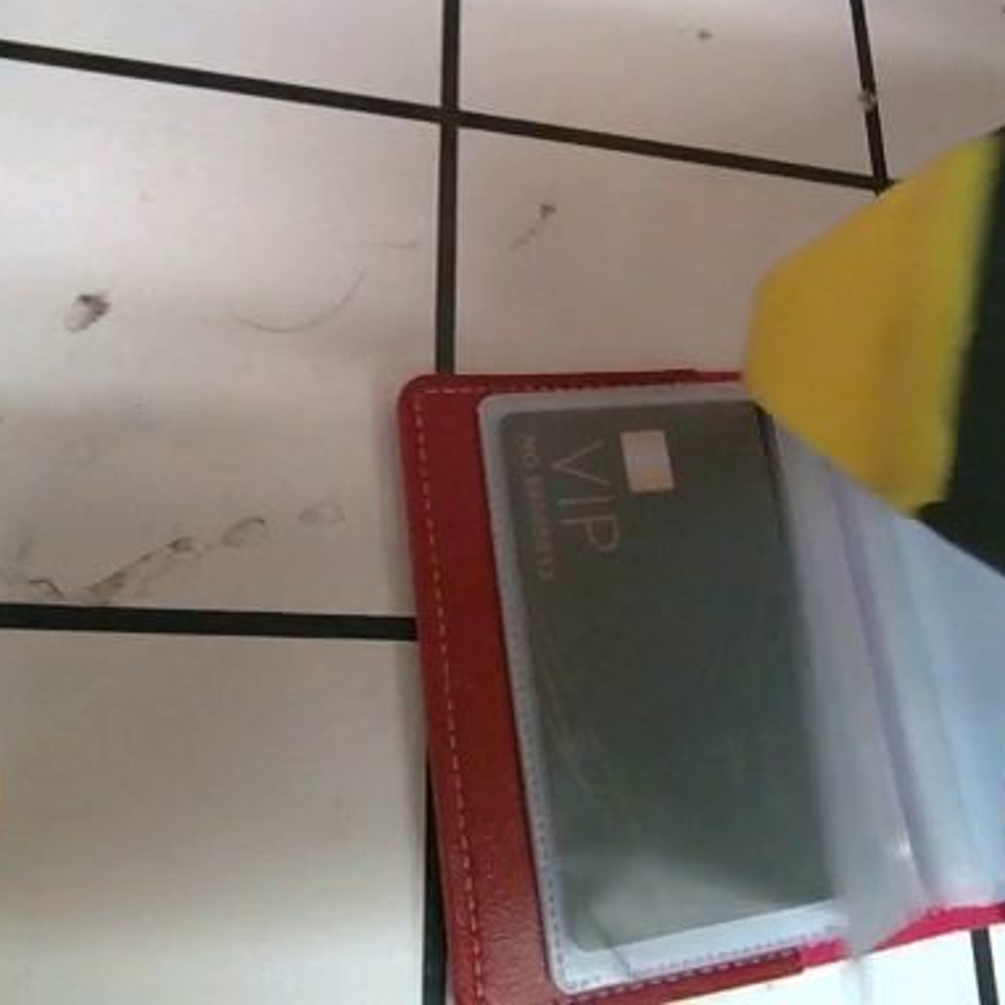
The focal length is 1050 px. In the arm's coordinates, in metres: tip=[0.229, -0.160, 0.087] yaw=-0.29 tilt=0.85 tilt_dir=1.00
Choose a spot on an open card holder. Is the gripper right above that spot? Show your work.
Open card holder: at (447, 797)
Where the gripper would land: (349, 757)
Error right in the picture ≈ 0.014 m
Error up in the picture ≈ -0.006 m
Picture right, in the arm's axes = (cos(yaw), sin(yaw)) = (cos(-0.29), sin(-0.29)) = (0.958, -0.286)
Picture up, in the arm's axes = (-sin(yaw), cos(yaw)) = (0.286, 0.958)
Move = error right · picture right + error up · picture up = 0.014 · (0.958, -0.286) + (-0.006) · (0.286, 0.958) = (0.012, -0.010) m
New position = tip + move = (0.229, -0.160) + (0.012, -0.010) = (0.241, -0.170) m
Distance to move = √(0.012² + (-0.010)²) = 0.016 m
Lined up (within 0.02 m)? 0.016 < 0.02, so yes
